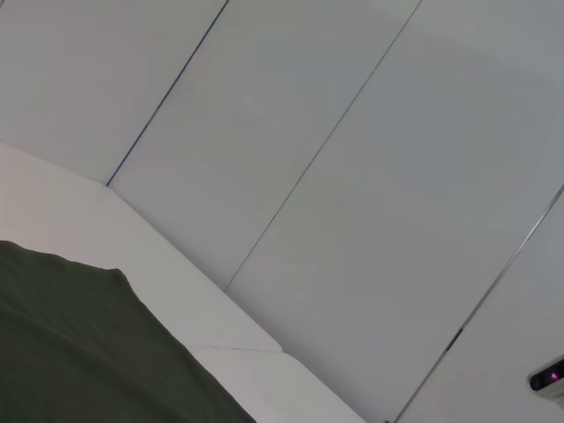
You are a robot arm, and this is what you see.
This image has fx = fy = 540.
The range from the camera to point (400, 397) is 34.0 inches.
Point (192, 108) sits 45.9 inches from the camera.
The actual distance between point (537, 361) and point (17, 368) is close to 27.5 inches.
